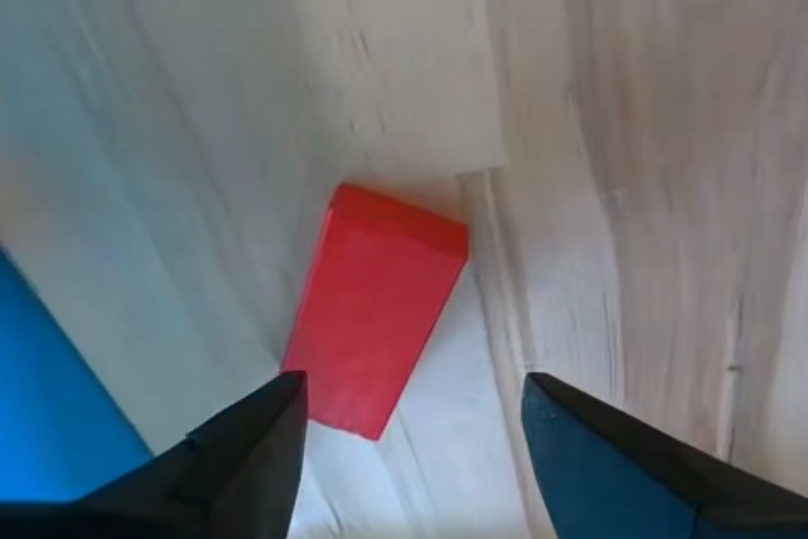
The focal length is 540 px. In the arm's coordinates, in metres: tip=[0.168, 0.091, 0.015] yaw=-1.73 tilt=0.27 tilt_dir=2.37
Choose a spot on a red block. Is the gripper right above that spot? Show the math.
Red block: pixel (376, 309)
Going straight down, the gripper lands at: (432, 349)
Offset right in the picture ≈ -0.013 m
Offset up in the picture ≈ 0.010 m
Picture right, in the arm's axes = (cos(yaw), sin(yaw)) = (cos(-1.73), sin(-1.73)) = (-0.159, -0.987)
Picture up, in the arm's axes = (-sin(yaw), cos(yaw)) = (0.987, -0.159)
Move = offset right × picture right + offset up × picture up = -0.013 × (-0.159, -0.987) + 0.010 × (0.987, -0.159) = (0.012, 0.011) m
New position = tip + move = (0.168, 0.091) + (0.012, 0.011) = (0.180, 0.102) m
Distance to move = √(0.012² + 0.011²) = 0.016 m
Lined up (within 0.02 m)? 0.016 < 0.02, so yes
